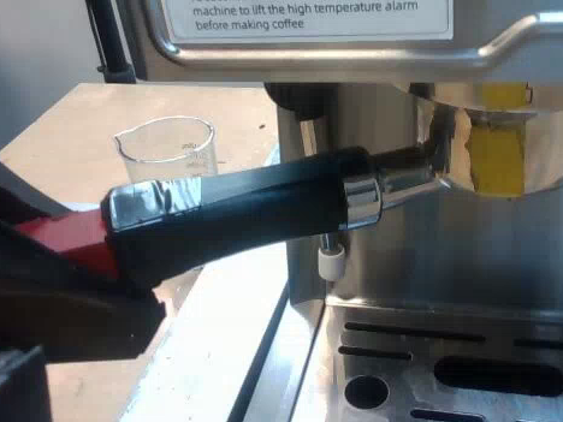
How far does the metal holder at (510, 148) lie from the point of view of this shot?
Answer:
215 millimeters.
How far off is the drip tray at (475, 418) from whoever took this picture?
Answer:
299 millimeters.
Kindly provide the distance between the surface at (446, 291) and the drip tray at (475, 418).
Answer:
69 millimeters.
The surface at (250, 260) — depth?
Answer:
417 millimeters.
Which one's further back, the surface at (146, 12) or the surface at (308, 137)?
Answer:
The surface at (308, 137).
